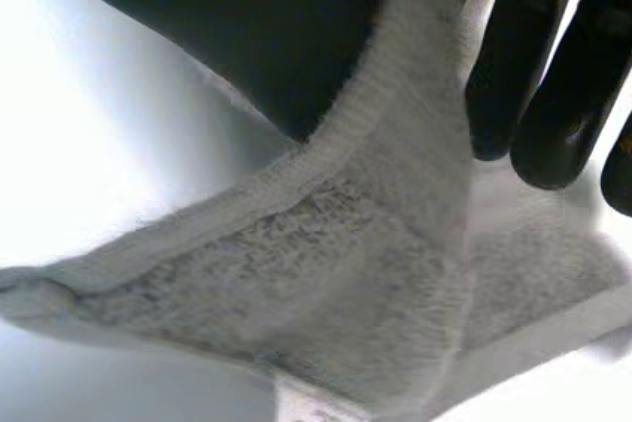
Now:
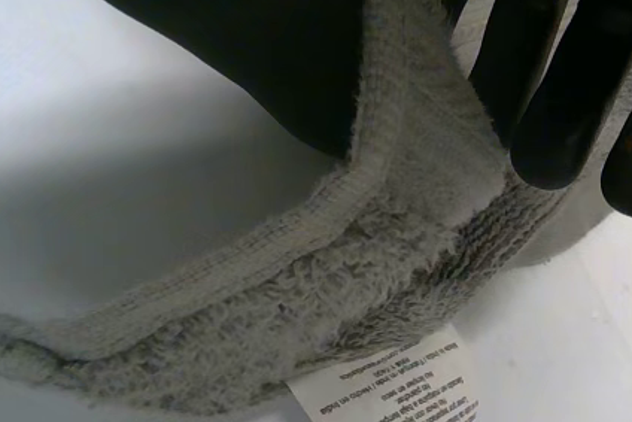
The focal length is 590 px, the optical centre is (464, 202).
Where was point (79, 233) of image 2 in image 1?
out of view
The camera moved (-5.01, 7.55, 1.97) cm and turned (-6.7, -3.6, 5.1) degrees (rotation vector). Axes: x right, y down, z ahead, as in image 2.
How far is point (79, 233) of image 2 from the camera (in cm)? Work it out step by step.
Match in image 1: out of view, so can't triangulate
Depth by eye ≈ 12.1 cm
